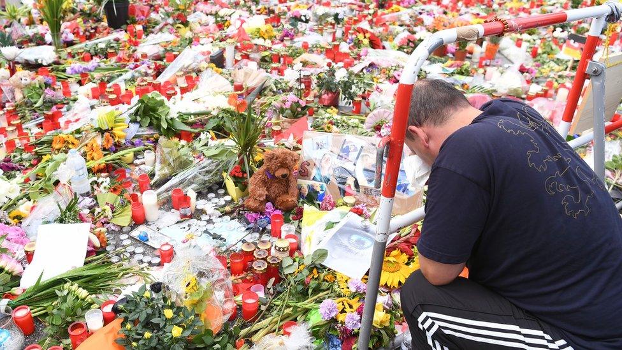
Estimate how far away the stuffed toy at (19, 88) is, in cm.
484.8
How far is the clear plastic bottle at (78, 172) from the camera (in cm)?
333.8
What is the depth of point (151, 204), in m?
3.21
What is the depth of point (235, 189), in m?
3.46
